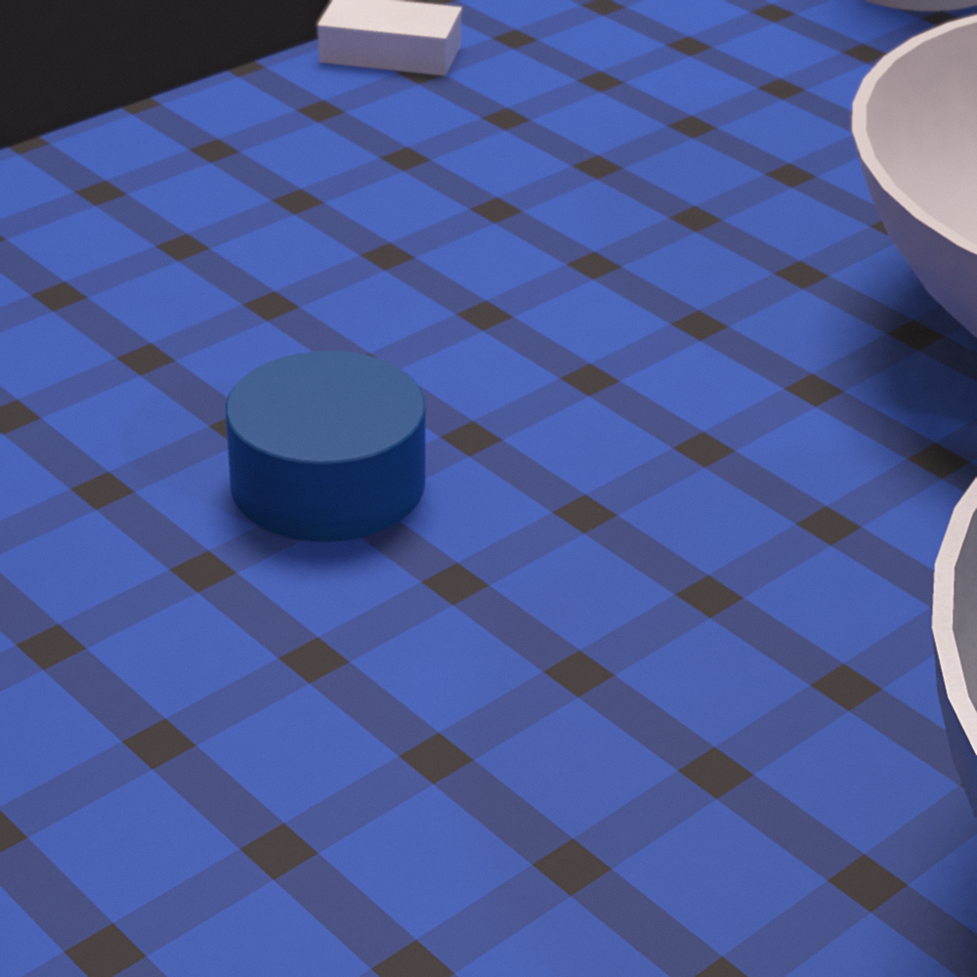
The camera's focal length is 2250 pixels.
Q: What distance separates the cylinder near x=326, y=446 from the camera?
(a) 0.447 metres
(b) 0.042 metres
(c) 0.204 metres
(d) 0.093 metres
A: (a)
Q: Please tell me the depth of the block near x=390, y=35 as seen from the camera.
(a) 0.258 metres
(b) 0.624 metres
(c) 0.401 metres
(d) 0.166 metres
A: (b)
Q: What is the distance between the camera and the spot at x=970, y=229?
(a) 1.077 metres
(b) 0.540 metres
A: (b)
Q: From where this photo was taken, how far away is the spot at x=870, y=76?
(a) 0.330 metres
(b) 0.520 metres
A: (b)
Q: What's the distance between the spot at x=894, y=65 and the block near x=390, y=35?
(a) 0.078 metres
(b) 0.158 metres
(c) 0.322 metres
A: (b)
